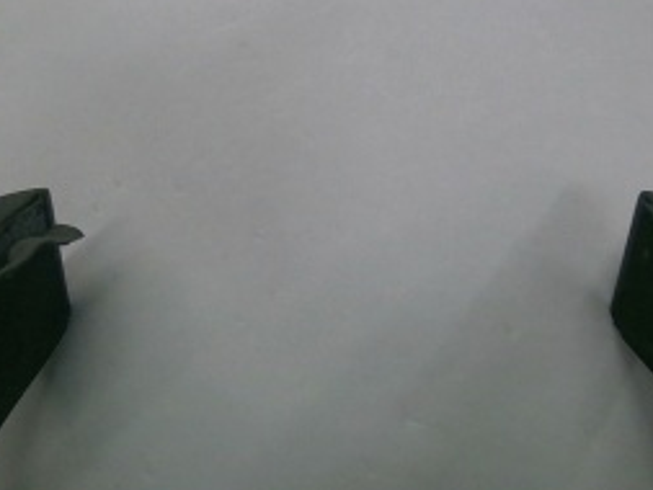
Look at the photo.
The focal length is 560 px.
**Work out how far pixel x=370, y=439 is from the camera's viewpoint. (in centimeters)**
9.0

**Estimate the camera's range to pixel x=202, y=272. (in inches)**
3.9

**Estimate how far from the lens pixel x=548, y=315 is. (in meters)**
0.099

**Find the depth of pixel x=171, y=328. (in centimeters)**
9.4

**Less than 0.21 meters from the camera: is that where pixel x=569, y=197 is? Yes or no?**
Yes.

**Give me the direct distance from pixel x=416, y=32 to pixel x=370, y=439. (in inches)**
3.3

